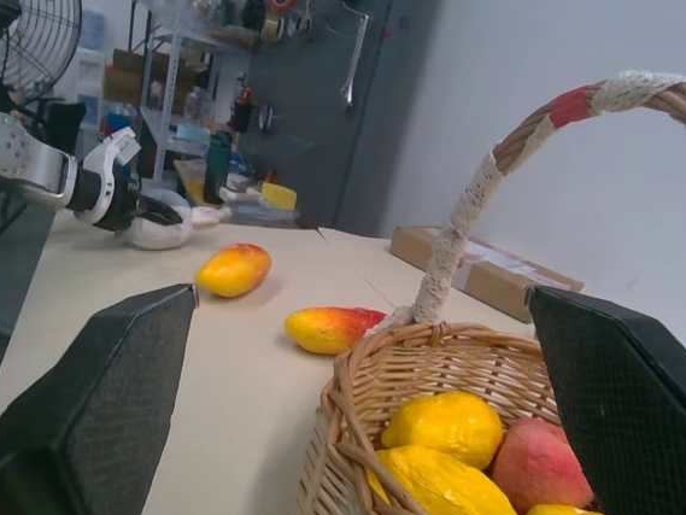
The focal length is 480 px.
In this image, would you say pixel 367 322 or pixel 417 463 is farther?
pixel 367 322

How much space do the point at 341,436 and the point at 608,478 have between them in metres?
0.139

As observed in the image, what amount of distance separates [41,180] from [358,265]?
0.429 m

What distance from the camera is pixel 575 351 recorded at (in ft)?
0.277

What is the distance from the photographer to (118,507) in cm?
6.4

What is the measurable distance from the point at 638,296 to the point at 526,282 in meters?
0.210

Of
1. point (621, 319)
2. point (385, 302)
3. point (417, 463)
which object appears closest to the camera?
point (621, 319)

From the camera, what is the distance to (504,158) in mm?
246

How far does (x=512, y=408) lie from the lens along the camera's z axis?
33.4 cm

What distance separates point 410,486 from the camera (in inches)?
9.76

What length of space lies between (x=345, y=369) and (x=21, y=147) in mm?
382

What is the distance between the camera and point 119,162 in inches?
20.63

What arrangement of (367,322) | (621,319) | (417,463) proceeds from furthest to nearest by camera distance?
(367,322) → (417,463) → (621,319)

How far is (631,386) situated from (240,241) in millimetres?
646

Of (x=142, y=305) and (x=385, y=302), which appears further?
(x=385, y=302)

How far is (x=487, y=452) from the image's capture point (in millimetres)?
301

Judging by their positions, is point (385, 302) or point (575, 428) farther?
point (385, 302)

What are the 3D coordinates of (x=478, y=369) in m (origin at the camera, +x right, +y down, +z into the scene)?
(0.095, 0.078, 0.335)

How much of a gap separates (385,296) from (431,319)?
0.332 meters

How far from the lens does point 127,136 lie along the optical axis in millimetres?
551

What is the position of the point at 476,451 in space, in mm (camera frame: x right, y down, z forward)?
(84, 121, 297)

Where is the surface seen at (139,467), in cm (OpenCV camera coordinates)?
(-3.1, 3.2, 7.0)

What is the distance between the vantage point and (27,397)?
0.057 meters
